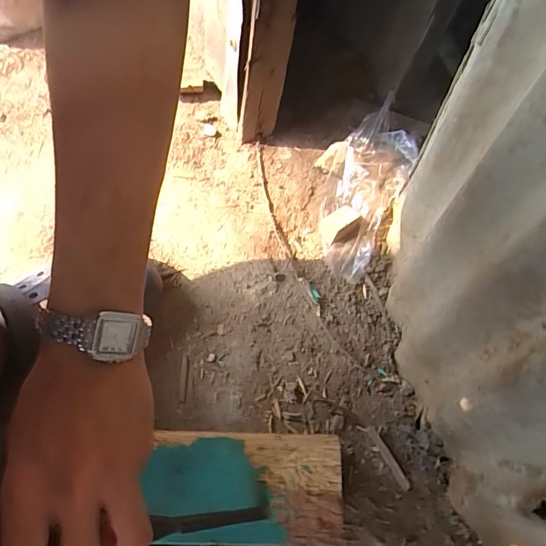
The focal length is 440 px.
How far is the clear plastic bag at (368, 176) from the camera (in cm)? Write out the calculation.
Edges: (394, 95), (323, 250)
Physical span ~ 22.3 cm
Span in the image = sqrt((394 - 323)**2 + (250 - 95)**2) = 170 px
Distance = focal length * physical span / span in the image = 440 * 22.3 / 170 = 57.7 cm
